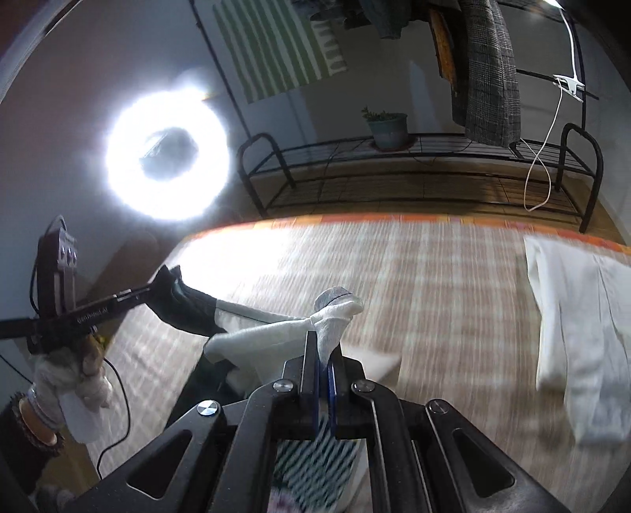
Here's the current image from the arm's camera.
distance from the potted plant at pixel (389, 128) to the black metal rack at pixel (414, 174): 14.2 inches
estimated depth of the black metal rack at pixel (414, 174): 38.9 inches
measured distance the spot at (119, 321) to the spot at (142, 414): 12.7 inches
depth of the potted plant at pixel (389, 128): 27.3 inches
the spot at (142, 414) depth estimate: 9.7 inches
